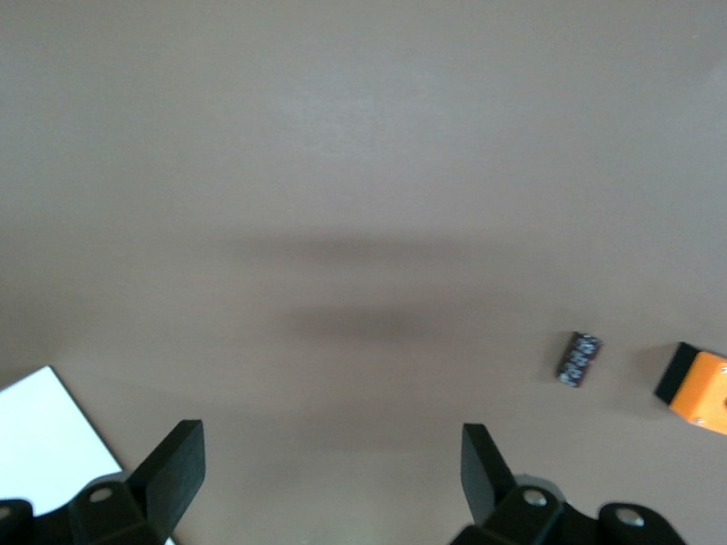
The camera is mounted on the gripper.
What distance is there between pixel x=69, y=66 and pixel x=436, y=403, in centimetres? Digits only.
56
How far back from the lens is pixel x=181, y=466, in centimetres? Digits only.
13
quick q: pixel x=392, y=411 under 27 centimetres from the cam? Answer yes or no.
No.
